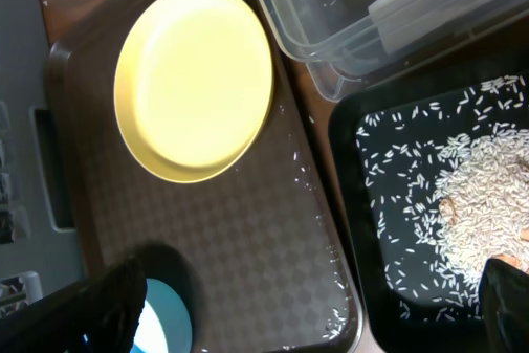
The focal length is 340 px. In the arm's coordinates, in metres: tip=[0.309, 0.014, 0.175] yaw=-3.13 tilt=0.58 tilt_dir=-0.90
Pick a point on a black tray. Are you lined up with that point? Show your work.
Black tray: at (412, 335)
Spot straight below the gripper: (397, 213)
Offset right in the picture ≈ 0.011 m
Offset up in the picture ≈ -0.089 m
Picture right, in the arm's axes = (cos(yaw), sin(yaw)) = (cos(-3.13), sin(-3.13)) = (-1.000, -0.012)
Picture up, in the arm's axes = (-sin(yaw), cos(yaw)) = (0.012, -1.000)
Move = offset right × picture right + offset up × picture up = 0.011 × (-1.000, -0.012) + (-0.089) × (0.012, -1.000) = (-0.012, 0.089) m
New position = tip + move = (0.309, 0.014) + (-0.012, 0.089) = (0.297, 0.103) m
Distance to move = √((-0.012)² + 0.089²) = 0.090 m
Lined up (within 0.02 m)? 0.090 ≥ 0.02, so no
